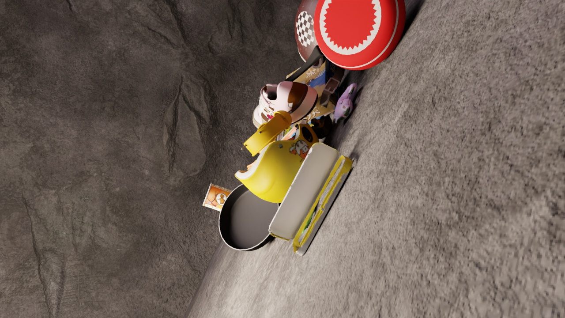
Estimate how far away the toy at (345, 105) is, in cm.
96.5
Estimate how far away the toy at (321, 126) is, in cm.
105.5
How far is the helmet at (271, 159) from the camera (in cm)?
99.5
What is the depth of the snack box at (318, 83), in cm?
119.4
